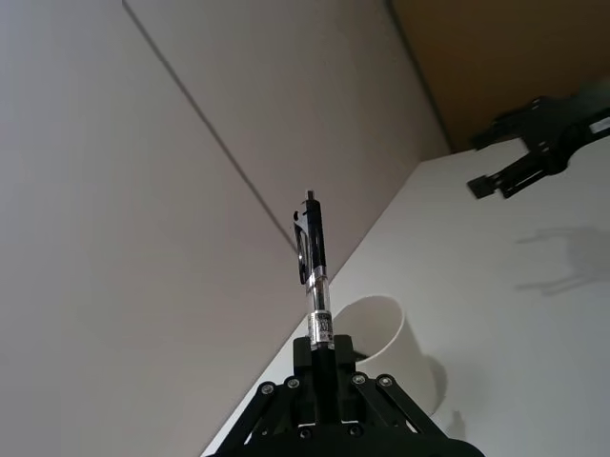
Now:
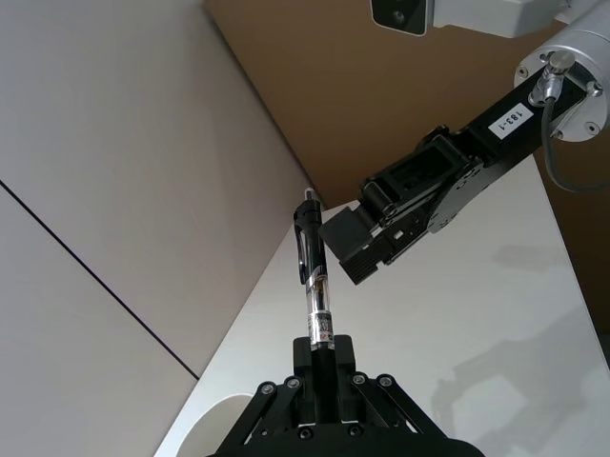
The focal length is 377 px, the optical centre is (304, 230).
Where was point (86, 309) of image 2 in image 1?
[237, 219]
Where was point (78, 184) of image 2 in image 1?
[239, 112]
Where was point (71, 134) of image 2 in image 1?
[237, 68]
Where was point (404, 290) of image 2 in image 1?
[528, 246]
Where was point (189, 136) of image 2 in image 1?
[329, 77]
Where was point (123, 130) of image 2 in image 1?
[276, 67]
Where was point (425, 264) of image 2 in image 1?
[556, 224]
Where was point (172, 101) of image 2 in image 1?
[319, 41]
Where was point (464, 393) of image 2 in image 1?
[580, 345]
